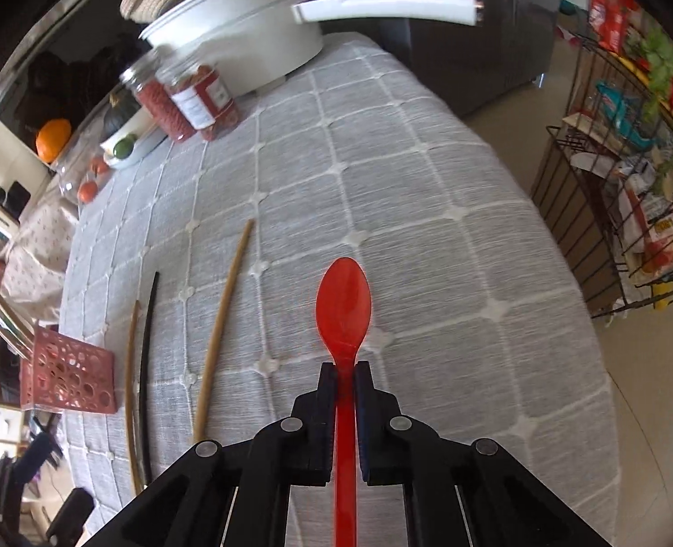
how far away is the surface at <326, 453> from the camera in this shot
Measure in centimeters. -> 6.7
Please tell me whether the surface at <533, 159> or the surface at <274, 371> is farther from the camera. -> surface at <533, 159>
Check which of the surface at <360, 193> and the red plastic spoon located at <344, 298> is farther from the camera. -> surface at <360, 193>
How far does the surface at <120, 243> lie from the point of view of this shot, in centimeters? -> 26.7
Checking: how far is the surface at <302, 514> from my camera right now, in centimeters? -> 12.0
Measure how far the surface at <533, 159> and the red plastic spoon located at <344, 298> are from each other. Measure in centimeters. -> 67.1
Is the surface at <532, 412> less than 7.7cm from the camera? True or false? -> False.
